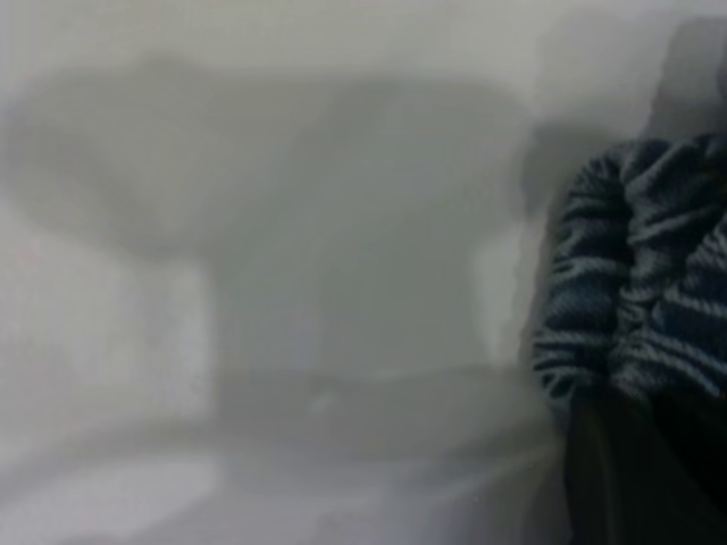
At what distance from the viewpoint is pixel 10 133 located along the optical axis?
0.19 meters

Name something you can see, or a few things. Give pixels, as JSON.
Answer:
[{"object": "gathered waistband", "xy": [636, 274]}]

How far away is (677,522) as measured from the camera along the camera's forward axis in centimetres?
8.5

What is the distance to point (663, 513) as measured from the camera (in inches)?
3.41
